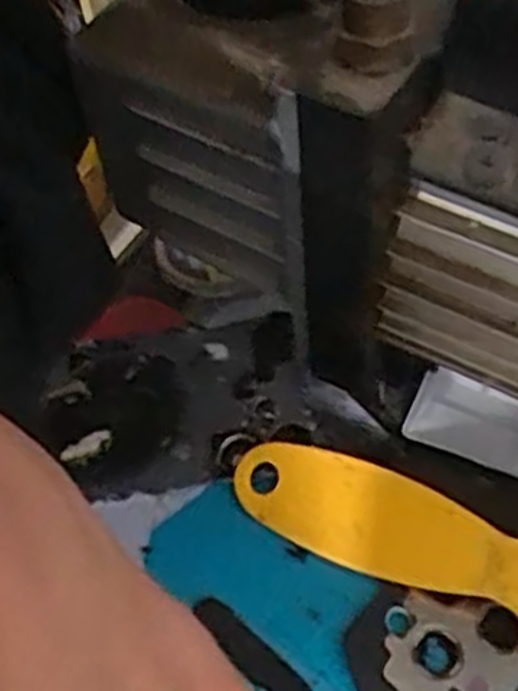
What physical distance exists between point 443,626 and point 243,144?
149 millimetres

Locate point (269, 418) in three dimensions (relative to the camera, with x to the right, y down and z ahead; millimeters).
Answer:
(4, 24, 325)

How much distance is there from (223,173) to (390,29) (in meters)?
0.07

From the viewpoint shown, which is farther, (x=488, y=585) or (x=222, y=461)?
(x=222, y=461)

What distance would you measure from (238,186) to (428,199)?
57mm

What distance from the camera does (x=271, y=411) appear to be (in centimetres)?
32.6

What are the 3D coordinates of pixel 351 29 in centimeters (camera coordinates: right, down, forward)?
(2.2, -7.4, 21.3)

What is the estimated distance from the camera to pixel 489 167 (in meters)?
0.22

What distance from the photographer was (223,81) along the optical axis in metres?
0.24

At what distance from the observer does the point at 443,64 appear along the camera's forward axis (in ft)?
0.72

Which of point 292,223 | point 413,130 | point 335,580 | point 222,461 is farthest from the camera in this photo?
point 222,461

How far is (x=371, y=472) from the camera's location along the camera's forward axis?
0.29 m

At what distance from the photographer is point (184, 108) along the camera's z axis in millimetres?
254

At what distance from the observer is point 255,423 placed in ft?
1.06

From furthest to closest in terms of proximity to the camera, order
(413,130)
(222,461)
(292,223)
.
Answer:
(222,461) → (292,223) → (413,130)

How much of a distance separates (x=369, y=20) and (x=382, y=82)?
15 millimetres

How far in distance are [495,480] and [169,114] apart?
15.3 cm

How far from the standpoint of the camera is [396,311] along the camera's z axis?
0.857ft

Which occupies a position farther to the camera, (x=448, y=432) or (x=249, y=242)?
(x=448, y=432)

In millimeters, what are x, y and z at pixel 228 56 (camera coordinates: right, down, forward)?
(-8, -76, 243)

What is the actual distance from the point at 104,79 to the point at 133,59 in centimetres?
1.2

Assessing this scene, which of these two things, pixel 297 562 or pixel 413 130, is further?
pixel 297 562

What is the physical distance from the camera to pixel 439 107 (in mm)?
225
